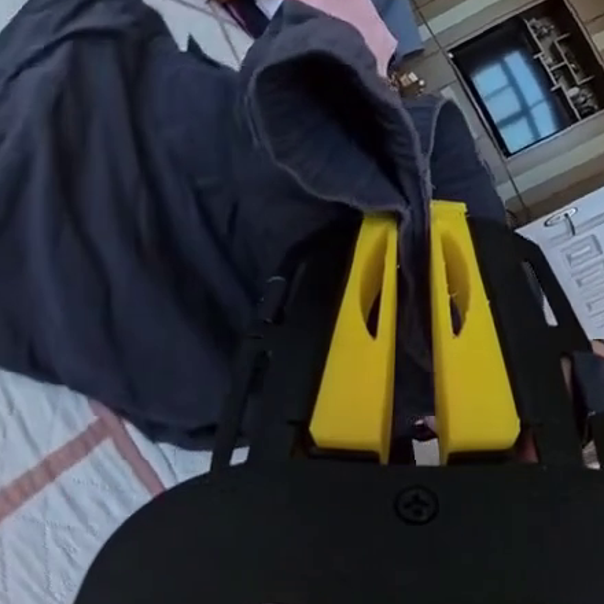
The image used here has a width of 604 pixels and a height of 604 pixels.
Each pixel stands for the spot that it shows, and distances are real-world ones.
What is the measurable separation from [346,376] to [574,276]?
2.455 metres

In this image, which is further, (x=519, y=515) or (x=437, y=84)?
(x=437, y=84)

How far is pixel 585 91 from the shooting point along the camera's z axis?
2.697m

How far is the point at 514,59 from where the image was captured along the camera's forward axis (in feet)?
9.588

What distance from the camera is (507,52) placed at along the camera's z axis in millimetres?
2922

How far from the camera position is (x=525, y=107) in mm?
3077

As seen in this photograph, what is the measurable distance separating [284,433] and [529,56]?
14.113 feet

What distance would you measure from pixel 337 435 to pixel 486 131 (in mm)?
4105

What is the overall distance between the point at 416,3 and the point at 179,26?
395.5 cm

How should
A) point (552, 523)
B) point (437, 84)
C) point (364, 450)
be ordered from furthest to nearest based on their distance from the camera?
point (437, 84) > point (364, 450) > point (552, 523)

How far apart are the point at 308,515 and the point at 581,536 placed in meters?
0.040

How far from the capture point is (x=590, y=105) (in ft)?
8.935

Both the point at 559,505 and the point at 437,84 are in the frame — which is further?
the point at 437,84

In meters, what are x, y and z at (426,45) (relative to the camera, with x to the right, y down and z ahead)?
(1.180, -2.583, 3.177)

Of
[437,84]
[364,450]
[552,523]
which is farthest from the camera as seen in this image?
[437,84]

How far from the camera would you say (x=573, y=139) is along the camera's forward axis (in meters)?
2.913

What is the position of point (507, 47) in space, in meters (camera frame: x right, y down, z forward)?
(1.997, -2.529, 2.898)

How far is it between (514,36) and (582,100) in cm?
99.8

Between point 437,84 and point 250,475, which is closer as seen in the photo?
point 250,475

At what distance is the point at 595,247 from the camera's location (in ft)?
5.951

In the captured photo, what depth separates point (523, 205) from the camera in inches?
133.83

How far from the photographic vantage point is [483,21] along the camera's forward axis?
9.286 ft

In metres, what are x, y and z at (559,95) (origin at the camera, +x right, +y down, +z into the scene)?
(2.529, -1.999, 2.852)
